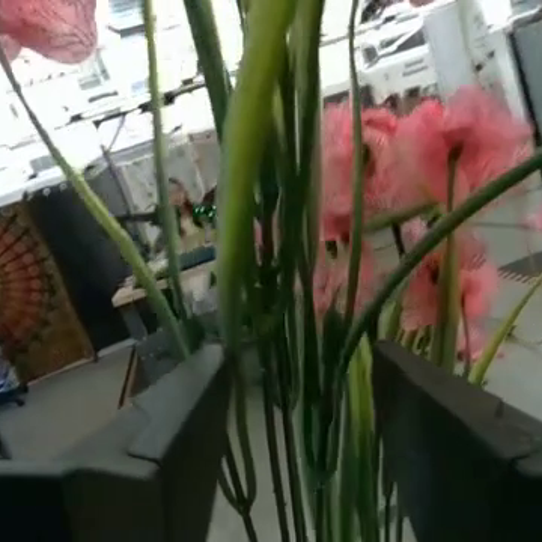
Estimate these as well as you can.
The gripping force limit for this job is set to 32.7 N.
Suppose you drive the end effector forward by 8 centimeters. Would you still come up short of the pink spray at 411,151?
No.
On which side, left or right, of the fingers is the pink spray at 411,151?
right
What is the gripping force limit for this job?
The gripping force limit is 32.7 N.
What is the vertical displacement of the pink spray at 411,151 from the gripper axis in the gripper frame in centimetres?
up by 4.2
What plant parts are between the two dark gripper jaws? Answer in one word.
Stems
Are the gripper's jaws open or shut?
They are open.
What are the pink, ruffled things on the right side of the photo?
They are pink flowers.
